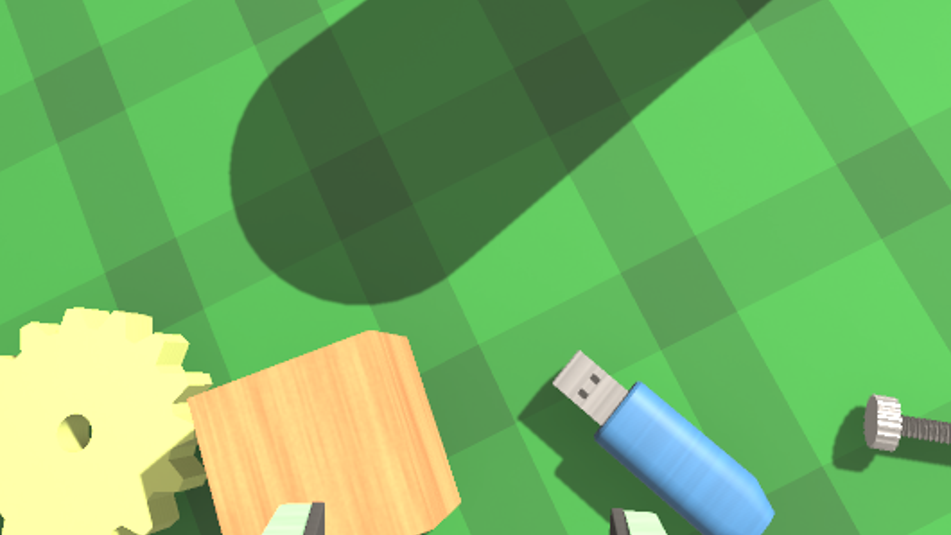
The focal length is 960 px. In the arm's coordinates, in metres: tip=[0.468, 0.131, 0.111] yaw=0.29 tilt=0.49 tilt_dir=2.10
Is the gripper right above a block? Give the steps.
Block: at (327, 447)
Spot straight below the gripper: (521, 460)
Gap right in the picture ≈ -0.030 m
Gap up in the picture ≈ 0.004 m
Picture right, in the arm's axes = (cos(yaw), sin(yaw)) = (cos(0.29), sin(0.29)) = (0.958, 0.286)
Picture up, in the arm's axes = (-sin(yaw), cos(yaw)) = (-0.286, 0.958)
Move = gap right · picture right + gap up · picture up = -0.030 · (0.958, 0.286) + 0.004 · (-0.286, 0.958) = (-0.030, -0.005) m
Target = tip + move = (0.468, 0.131) + (-0.030, -0.005) = (0.438, 0.126) m
Length of the move = √((-0.030)² + (-0.005)²) = 0.030 m
Lined up (within 0.02 m)? 0.030 ≥ 0.02, so no
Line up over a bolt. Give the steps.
Bolt: at (892, 424)
Spot straight below the gripper: (521, 460)
Gap right in the picture ≈ 0.067 m
Gap up in the picture ≈ 0.009 m
Picture right, in the arm's axes = (cos(yaw), sin(yaw)) = (cos(0.29), sin(0.29)) = (0.958, 0.286)
Picture up, in the arm's axes = (-sin(yaw), cos(yaw)) = (-0.286, 0.958)
Move = gap right · picture right + gap up · picture up = 0.067 · (0.958, 0.286) + 0.009 · (-0.286, 0.958) = (0.062, 0.028) m
Target = tip + move = (0.468, 0.131) + (0.062, 0.028) = (0.530, 0.159) m
Length of the move = √(0.062² + 0.028²) = 0.068 m
Lined up to begin with (within 0.02 m)? 0.068 ≥ 0.02, so no
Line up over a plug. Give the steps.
Plug: at (670, 455)
Spot straight below the gripper: (521, 460)
Gap right in the picture ≈ 0.028 m
Gap up in the picture ≈ 0.002 m
Picture right, in the arm's axes = (cos(yaw), sin(yaw)) = (cos(0.29), sin(0.29)) = (0.958, 0.286)
Picture up, in the arm's axes = (-sin(yaw), cos(yaw)) = (-0.286, 0.958)
Move = gap right · picture right + gap up · picture up = 0.028 · (0.958, 0.286) + 0.002 · (-0.286, 0.958) = (0.026, 0.010) m
Target = tip + move = (0.468, 0.131) + (0.026, 0.010) = (0.494, 0.141) m
Length of the move = √(0.026² + 0.010²) = 0.028 m
Lined up to begin with (within 0.02 m)? 0.028 ≥ 0.02, so no
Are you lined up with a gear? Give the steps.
Gear: at (52, 435)
Spot straight below the gripper: (521, 460)
Gap right in the picture ≈ -0.090 m
Gap up in the picture ≈ 0.002 m
Picture right, in the arm's axes = (cos(yaw), sin(yaw)) = (cos(0.29), sin(0.29)) = (0.958, 0.286)
Picture up, in the arm's axes = (-sin(yaw), cos(yaw)) = (-0.286, 0.958)
Move = gap right · picture right + gap up · picture up = -0.090 · (0.958, 0.286) + 0.002 · (-0.286, 0.958) = (-0.087, -0.024) m
Target = tip + move = (0.468, 0.131) + (-0.087, -0.024) = (0.381, 0.107) m
Length of the move = √((-0.087)² + (-0.024)²) = 0.090 m
Lined up (within 0.02 m)? 0.090 ≥ 0.02, so no
